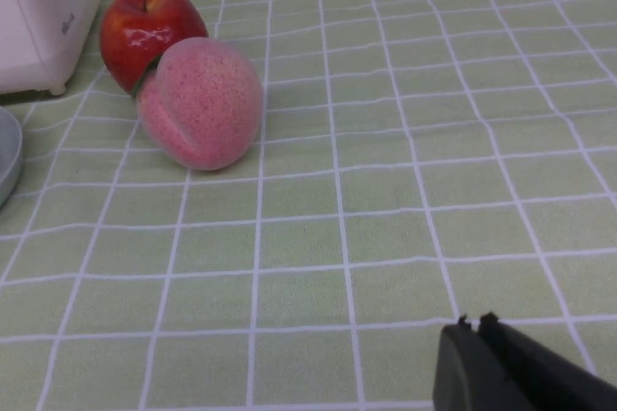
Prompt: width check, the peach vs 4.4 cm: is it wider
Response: yes

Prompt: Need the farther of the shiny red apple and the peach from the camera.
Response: shiny red apple

